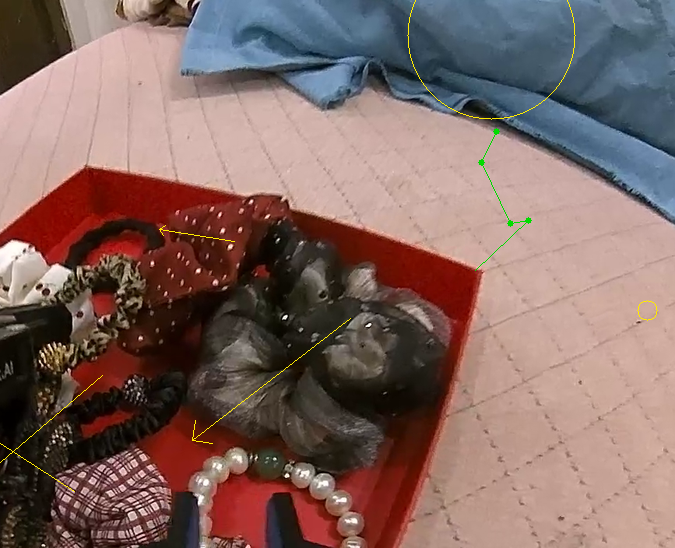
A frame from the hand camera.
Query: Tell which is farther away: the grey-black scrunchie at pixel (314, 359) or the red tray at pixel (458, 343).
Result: red tray
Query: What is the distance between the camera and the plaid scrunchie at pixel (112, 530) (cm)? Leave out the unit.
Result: 11.5
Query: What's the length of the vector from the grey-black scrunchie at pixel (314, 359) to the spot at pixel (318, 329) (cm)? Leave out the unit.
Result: 1.0
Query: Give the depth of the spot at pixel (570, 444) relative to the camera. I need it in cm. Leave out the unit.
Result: 19.1
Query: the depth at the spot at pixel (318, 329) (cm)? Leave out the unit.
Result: 15.8
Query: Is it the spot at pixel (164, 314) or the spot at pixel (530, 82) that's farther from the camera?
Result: spot at pixel (530, 82)
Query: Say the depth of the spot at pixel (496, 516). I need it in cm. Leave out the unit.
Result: 16.3
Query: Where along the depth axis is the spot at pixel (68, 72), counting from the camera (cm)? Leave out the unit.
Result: 53.0
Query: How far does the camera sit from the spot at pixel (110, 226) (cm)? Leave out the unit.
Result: 25.5
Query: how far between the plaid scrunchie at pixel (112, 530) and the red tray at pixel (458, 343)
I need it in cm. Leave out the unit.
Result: 14.1
